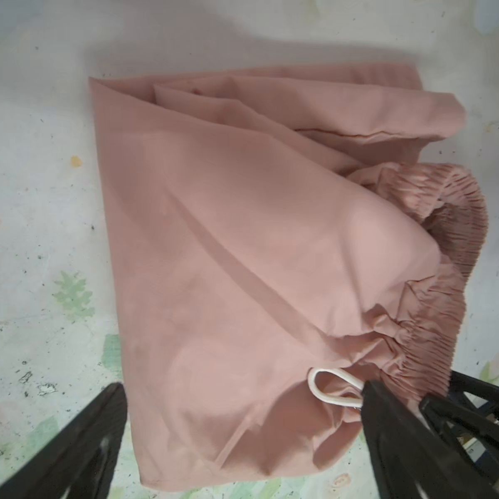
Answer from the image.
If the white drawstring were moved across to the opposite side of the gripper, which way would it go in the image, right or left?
left
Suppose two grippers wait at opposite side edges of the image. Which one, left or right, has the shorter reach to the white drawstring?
right
